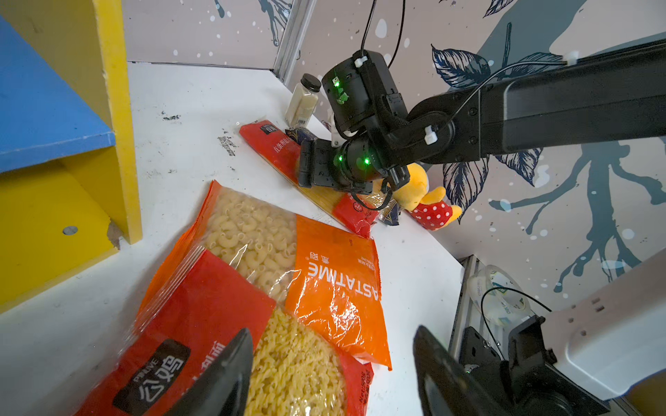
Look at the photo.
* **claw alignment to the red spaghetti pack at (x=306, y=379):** Left by 2.3 centimeters, then down by 13.8 centimeters.
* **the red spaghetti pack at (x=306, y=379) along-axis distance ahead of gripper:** 5.8 centimeters.
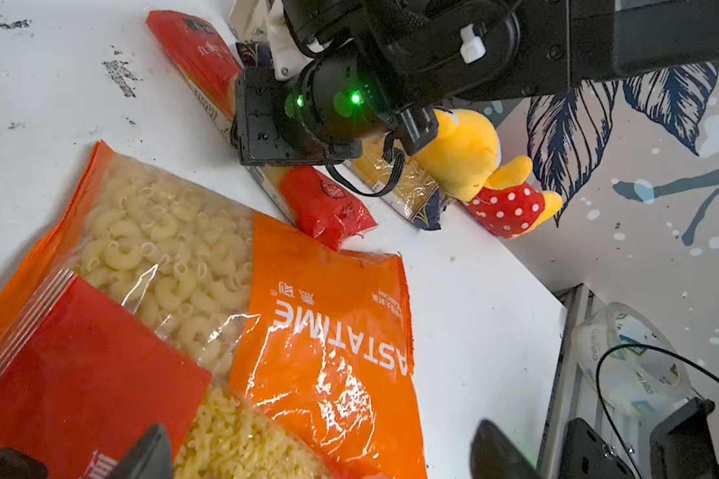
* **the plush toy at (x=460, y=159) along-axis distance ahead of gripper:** 38.6 centimeters.
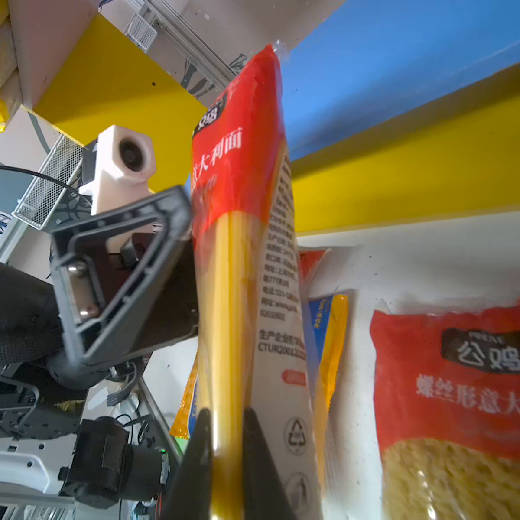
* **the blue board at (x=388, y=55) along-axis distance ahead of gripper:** 20.7 centimeters.
